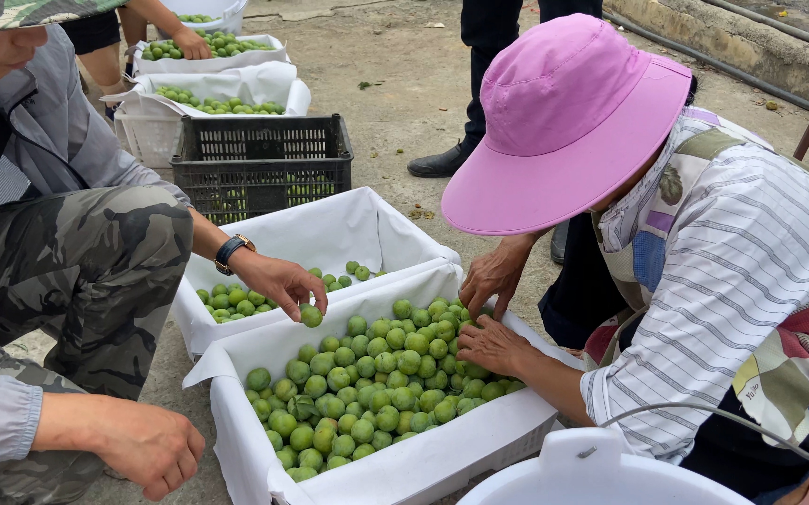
Query: Length of the straight line joining the black plastic crate at x=260, y=164 and the white plastic basket at x=149, y=137?
Result: Approx. 0.60 m
Query: Guess how far the black plastic crate at x=260, y=164 is from the lens.
Result: Approx. 1.91 m
Query: What distance is the white plastic basket at x=149, y=137 from the camera at?
Result: Approx. 2.35 m
Query: If I'm looking through this camera, how far away is the spot at x=352, y=395?
Result: Approx. 1.53 m
Query: distance camera the black leather shoe at x=438, y=164
Result: Approx. 2.43 m
Query: For the spot at x=581, y=301 and the spot at x=95, y=222, how much farther from the camera is the first?
Result: Approx. 0.29 m
Query: I'd like the distance from the camera to the pink bucket hat at x=562, y=125.
Result: Approx. 1.18 m
Query: Tell me the distance between the camera and the spot at x=716, y=432.
Result: Approx. 1.26 m
